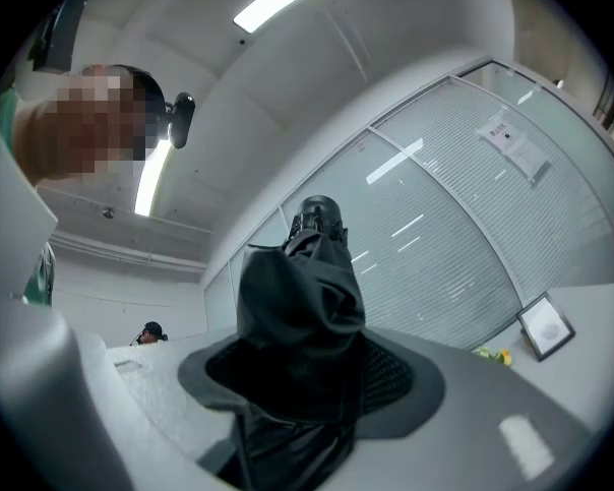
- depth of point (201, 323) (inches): 85.7
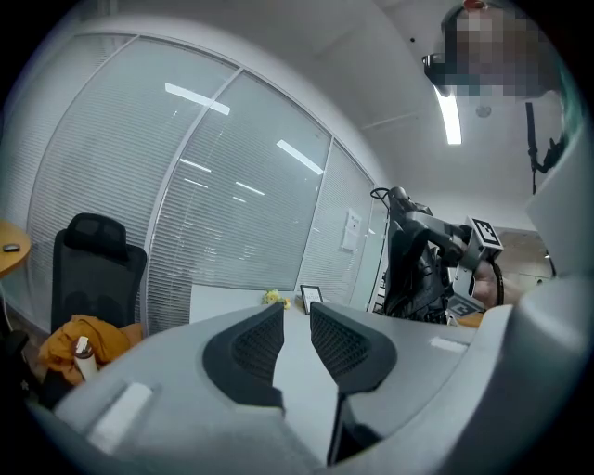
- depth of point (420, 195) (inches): 93.6
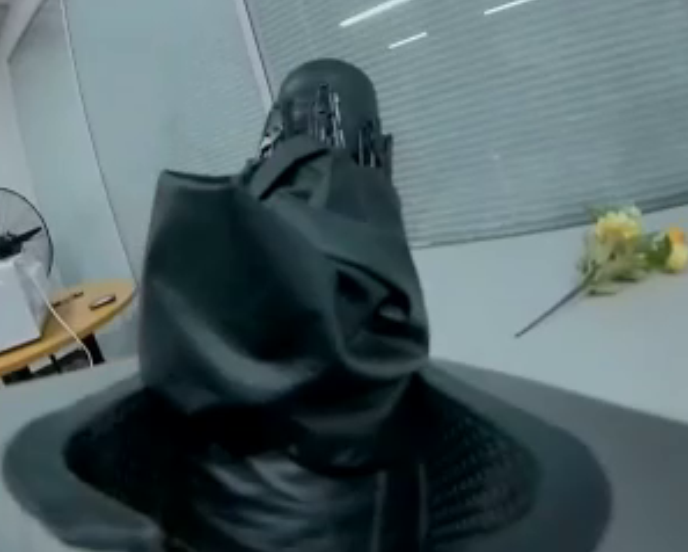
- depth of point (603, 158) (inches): 26.2
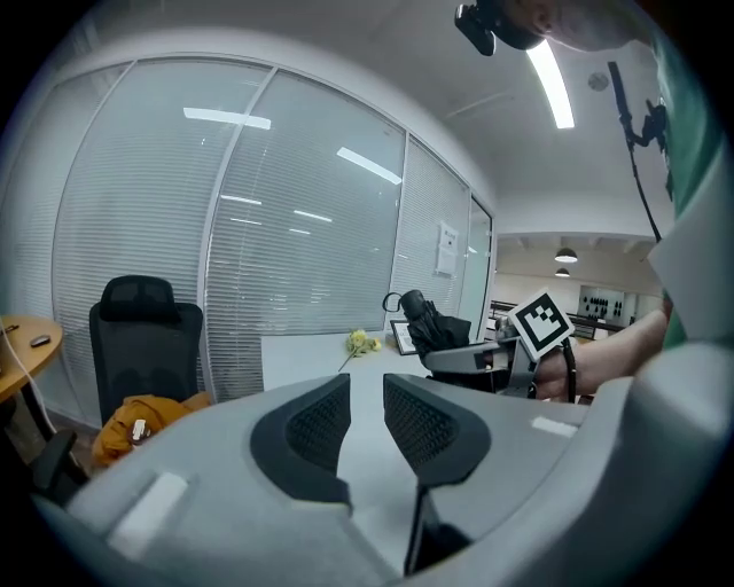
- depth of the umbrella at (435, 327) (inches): 9.4
